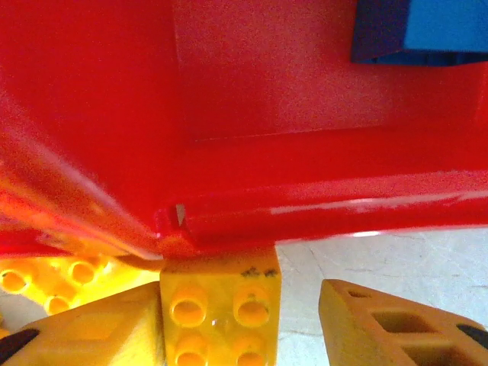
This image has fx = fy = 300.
**Question:** Is the blue brick located at x=397, y=32 closer to the image's left edge than to its right edge?
**Answer:** No.

**Question:** Switching this landscape shot to portrait by rotating it 90 degrees to the left, is the blue brick located at x=397, y=32 below or above the yellow brick located at x=221, y=300?
**Answer:** Above.

